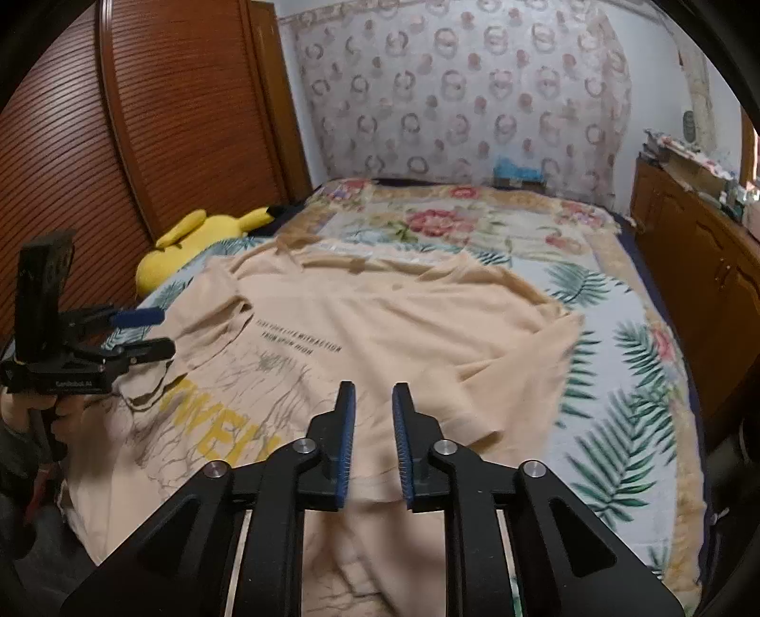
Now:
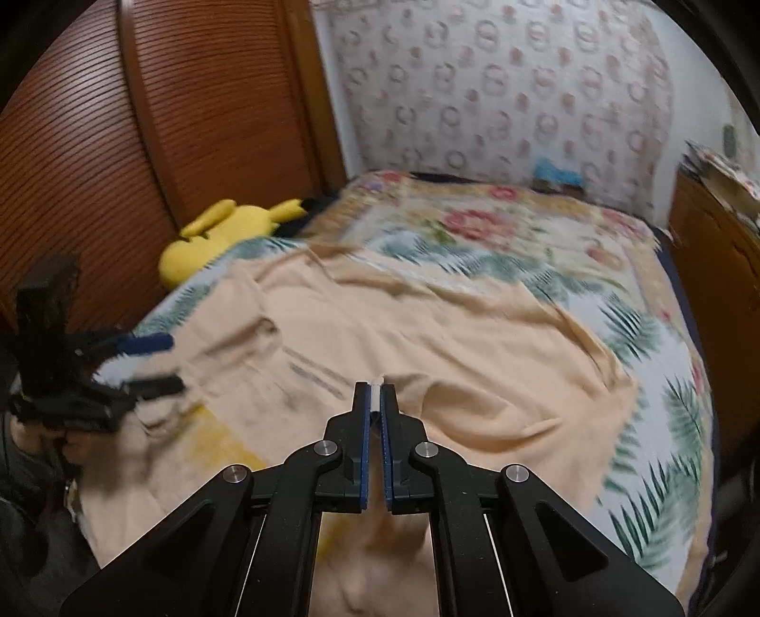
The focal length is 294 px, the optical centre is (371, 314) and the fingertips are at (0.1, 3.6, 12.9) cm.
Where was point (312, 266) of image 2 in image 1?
[280, 255]
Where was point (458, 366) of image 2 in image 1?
[413, 320]
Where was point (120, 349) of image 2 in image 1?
[113, 321]
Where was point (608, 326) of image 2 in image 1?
[554, 283]
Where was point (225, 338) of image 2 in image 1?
[204, 317]
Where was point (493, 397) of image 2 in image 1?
[444, 339]
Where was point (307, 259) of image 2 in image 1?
[276, 250]
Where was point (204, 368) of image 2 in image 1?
[185, 344]
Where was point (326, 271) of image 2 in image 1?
[293, 258]
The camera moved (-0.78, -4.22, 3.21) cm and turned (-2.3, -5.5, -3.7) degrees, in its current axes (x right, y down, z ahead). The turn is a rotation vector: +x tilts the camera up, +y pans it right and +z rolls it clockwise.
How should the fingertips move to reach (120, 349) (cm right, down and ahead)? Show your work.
Same point in image 1: (113, 321)
Lens distortion: too large to triangulate
Depth by eye ≈ 20.2 cm
Right of the camera ≈ -24.0 cm
Down from the camera ≈ 3.3 cm
From the fingertips = (right, down, depth) - fingertips = (-24.0, 3.3, 20.2) - (0.1, 3.6, 12.9) = (-24.1, -0.3, 7.3) cm
If I closed now, would that point be between the fingertips? no
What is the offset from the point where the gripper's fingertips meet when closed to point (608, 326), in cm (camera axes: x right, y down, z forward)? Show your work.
Same point in image 1: (554, 283)
Lens distortion: too large to triangulate
Depth by eye ≈ 21.2 cm
Right of the camera ≈ 22.6 cm
Down from the camera ≈ 1.1 cm
From the fingertips = (right, down, depth) - fingertips = (22.6, 1.1, 21.2) - (0.1, 3.6, 12.9) = (22.5, -2.5, 8.3) cm
If I closed now, would that point be between the fingertips? no
